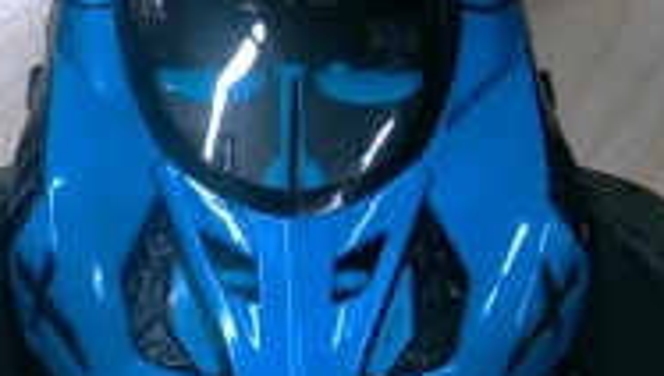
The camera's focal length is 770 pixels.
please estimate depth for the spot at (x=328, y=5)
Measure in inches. About 3.2 inches.
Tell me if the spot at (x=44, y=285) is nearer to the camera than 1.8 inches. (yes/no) no
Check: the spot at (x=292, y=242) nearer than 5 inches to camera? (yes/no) yes
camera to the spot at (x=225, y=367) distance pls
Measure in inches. It's roughly 2.8 inches from the lens.
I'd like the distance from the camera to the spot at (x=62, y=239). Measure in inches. The depth is 2.9 inches.
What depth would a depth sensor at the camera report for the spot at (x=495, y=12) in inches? Approximately 3.5 inches.
